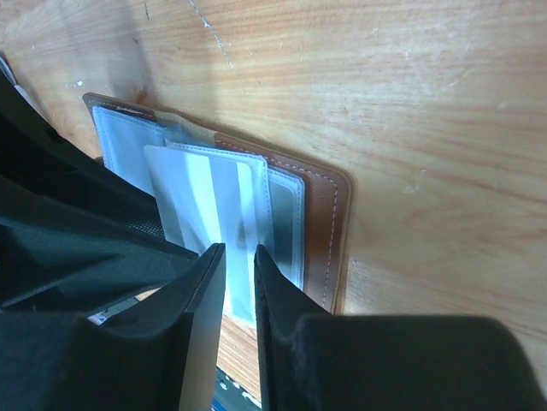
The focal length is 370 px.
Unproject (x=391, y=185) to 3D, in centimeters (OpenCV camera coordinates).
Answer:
(3.3, -0.6, 10.5)

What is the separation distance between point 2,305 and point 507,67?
17.7 centimetres

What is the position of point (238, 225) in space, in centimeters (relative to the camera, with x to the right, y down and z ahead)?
(-1.5, 0.8, 15.3)

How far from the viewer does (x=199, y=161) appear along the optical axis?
0.147 m

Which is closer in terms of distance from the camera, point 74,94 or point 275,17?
point 275,17

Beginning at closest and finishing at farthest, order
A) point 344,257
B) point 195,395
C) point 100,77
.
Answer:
point 195,395 → point 344,257 → point 100,77

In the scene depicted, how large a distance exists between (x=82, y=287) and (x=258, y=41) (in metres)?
0.126

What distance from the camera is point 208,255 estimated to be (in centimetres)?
12.5

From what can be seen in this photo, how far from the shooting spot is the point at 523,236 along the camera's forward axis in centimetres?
8.7

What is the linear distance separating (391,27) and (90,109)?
0.193m

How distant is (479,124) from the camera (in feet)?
0.272

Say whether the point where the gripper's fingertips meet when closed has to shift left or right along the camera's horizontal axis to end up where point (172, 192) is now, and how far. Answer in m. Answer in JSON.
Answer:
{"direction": "left", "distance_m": 0.031}

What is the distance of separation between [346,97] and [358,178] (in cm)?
2.4

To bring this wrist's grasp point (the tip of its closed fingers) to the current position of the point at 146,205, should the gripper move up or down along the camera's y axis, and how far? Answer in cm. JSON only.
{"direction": "up", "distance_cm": 1.8}

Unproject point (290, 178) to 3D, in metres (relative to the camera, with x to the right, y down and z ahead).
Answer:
(0.006, -0.009, 0.128)

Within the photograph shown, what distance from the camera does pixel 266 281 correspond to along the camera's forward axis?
3.93 inches

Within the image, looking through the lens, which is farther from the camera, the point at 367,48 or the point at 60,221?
the point at 60,221

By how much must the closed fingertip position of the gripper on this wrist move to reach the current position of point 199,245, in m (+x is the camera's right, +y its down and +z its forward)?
(-0.020, 0.000, 0.023)

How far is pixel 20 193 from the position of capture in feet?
0.411

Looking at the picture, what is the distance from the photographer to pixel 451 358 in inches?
1.25

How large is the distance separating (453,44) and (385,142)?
28 millimetres

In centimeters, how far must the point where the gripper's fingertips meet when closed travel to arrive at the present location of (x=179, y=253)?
3.1

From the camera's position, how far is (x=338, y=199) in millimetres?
120

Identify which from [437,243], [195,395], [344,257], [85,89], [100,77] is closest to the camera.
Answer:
[195,395]

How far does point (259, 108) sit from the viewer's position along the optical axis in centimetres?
12.6

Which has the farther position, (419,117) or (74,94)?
(74,94)

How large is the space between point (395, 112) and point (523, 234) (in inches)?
1.60
